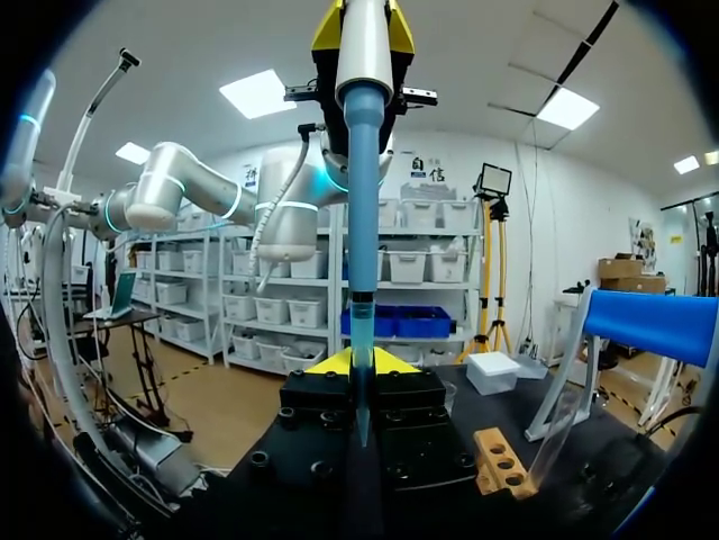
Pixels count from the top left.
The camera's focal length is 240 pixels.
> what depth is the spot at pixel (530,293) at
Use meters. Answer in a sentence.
The estimated depth of the spot at pixel (530,293) from the camera is 2.112 meters.
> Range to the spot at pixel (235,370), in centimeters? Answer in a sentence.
The spot at pixel (235,370) has a depth from the camera of 195.2 centimeters.
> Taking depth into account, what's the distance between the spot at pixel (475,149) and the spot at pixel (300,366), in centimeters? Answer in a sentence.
As the crow flies, the spot at pixel (475,149) to the spot at pixel (300,366) is 283.1 centimeters.
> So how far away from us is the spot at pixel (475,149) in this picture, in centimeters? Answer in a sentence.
The estimated depth of the spot at pixel (475,149) from the camera is 228.4 centimeters.
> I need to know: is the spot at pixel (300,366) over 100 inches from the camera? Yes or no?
no
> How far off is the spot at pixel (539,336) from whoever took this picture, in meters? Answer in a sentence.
The z-distance from the camera to the spot at pixel (539,336) is 2.106 meters.
